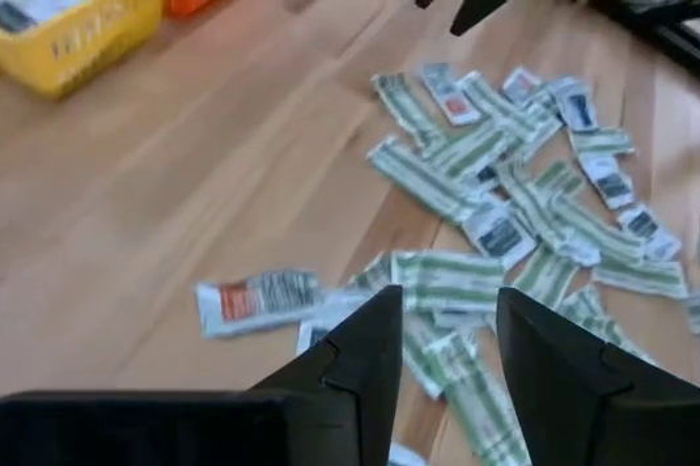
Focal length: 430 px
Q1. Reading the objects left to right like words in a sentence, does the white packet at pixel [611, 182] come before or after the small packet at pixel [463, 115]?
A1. after

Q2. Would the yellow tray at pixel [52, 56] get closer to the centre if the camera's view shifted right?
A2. no

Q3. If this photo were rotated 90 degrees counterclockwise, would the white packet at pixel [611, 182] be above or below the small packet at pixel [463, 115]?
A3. above

